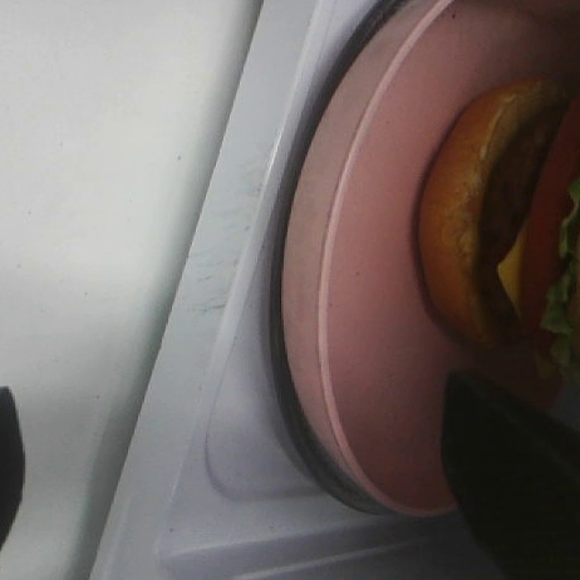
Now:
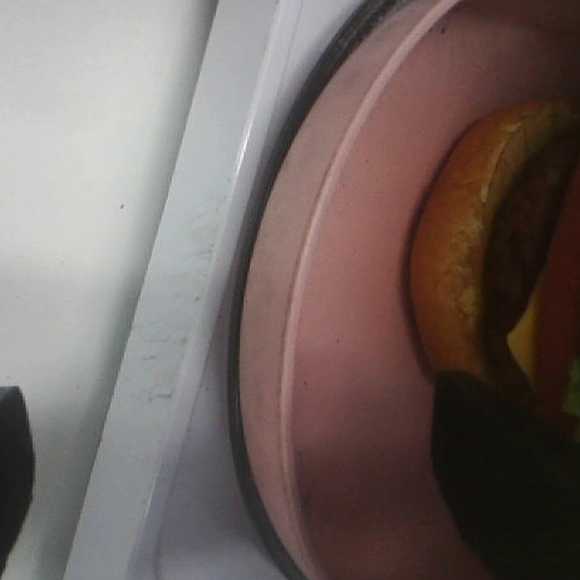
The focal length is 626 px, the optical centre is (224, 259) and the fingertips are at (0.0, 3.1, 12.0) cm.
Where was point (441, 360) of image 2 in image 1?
[442, 300]
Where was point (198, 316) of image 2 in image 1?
[247, 242]
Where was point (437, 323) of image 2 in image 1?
[440, 261]
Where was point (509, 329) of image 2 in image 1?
[499, 261]
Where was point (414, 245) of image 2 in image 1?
[424, 199]
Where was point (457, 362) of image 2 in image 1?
[456, 297]
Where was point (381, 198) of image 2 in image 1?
[397, 155]
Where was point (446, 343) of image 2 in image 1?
[447, 279]
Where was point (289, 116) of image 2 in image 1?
[327, 78]
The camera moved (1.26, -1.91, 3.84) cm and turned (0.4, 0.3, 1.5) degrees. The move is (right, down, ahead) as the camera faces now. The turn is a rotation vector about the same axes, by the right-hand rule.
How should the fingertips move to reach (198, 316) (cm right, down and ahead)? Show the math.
In image 1: (247, 242)
Lens distortion: small
With the camera's turn undone = (247, 242) rotated by (-0.4, -0.3, -1.5) degrees = (243, 246)
Disparity in y = 246 - 316 = -70 px
Pixels from centre = 246 - 259 = -13 px
Depth = (focal length * move down - pixels from centre * move ahead) / disparity = (626 * (-1.91) - (-13) * 3.84) / (-70) = (-1195.66 - (-49.92)) / (-70) = -1145.74 / (-70) = 16.4 cm
Right of the camera = (x - centre x) * depth / focal length = (198 - 224) * 16.4 / 626 = -0.7 cm
Down from the camera = (y - centre y) * depth / focal length = (316 - 259) * 16.4 / 626 = 1.5 cm
From the fingertips = (right, down, depth) - fingertips = (-0.7, 1.5, 16.4) - (0.0, 3.1, 12.0) = (-0.7, -1.6, 4.4) cm
Is that point where the fingertips would close? no
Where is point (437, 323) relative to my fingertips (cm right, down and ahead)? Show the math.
In image 1: (440, 261)
Lens distortion: small
With the camera's turn undone = (440, 261) rotated by (-0.4, -0.3, -1.5) degrees = (436, 260)
Disparity in y = 260 - 323 = -63 px
Pixels from centre = 260 - 259 = 1 px
Depth = (focal length * move down - pixels from centre * move ahead) / disparity = (626 * (-1.91) - 1 * 3.84) / (-63) = (-1195.66 - 3.84) / (-63) = -1199.5 / (-63) = 19.0 cm
Right of the camera = (x - centre x) * depth / focal length = (437 - 224) * 19.0 / 626 = 6.5 cm
Down from the camera = (y - centre y) * depth / focal length = (323 - 259) * 19.0 / 626 = 1.9 cm
From the fingertips = (right, down, depth) - fingertips = (6.5, 1.9, 19.0) - (0.0, 3.1, 12.0) = (6.5, -1.2, 7.0) cm
Is that point where the fingertips would close? no
